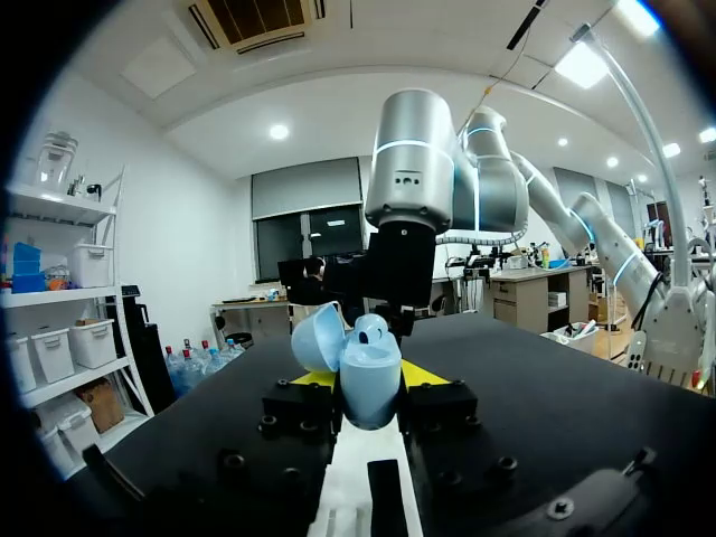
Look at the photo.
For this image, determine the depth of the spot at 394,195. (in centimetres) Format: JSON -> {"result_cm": 21}
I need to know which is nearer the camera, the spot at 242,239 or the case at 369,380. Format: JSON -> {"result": "case at 369,380"}
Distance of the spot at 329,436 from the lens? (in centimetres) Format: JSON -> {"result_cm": 7}
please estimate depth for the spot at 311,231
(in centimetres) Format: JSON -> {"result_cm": 301}
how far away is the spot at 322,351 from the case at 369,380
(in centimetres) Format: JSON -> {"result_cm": 2}
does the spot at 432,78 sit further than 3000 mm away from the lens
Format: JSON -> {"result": false}
